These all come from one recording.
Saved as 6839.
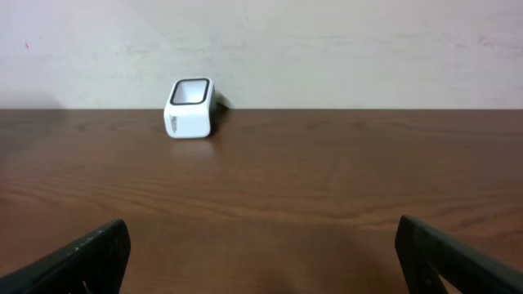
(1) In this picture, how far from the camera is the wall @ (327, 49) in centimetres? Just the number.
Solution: 52.8
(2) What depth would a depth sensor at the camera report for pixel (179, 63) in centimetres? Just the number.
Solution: 58.5
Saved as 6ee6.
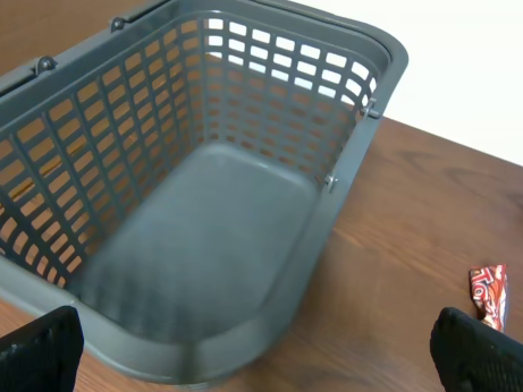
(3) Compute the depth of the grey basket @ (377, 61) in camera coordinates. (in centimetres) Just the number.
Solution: 43.0
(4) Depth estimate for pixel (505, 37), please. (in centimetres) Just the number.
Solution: 59.3
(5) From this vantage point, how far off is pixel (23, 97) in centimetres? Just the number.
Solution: 31.9
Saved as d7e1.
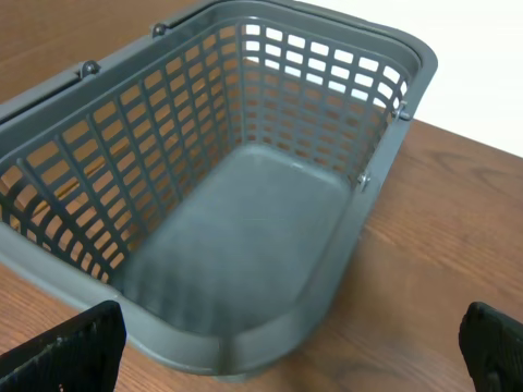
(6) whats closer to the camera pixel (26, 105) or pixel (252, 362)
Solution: pixel (252, 362)
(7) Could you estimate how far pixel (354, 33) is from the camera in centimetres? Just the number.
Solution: 43.9
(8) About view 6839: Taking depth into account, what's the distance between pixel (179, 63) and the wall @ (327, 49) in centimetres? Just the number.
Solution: 31.8
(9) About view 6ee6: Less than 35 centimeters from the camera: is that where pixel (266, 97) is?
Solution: no
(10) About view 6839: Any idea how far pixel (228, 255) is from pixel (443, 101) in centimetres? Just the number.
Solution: 54.2
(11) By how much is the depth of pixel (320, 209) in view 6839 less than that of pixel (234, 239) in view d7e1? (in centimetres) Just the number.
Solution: 19.4
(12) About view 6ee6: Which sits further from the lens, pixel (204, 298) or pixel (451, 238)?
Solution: pixel (451, 238)
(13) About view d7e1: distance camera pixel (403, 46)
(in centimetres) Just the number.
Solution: 41.5
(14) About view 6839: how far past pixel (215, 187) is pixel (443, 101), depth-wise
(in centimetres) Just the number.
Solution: 16.8
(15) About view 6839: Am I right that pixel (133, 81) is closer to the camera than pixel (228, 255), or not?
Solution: no
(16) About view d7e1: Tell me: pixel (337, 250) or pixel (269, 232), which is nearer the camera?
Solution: pixel (337, 250)
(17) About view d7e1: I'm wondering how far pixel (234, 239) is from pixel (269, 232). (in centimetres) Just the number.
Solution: 5.3
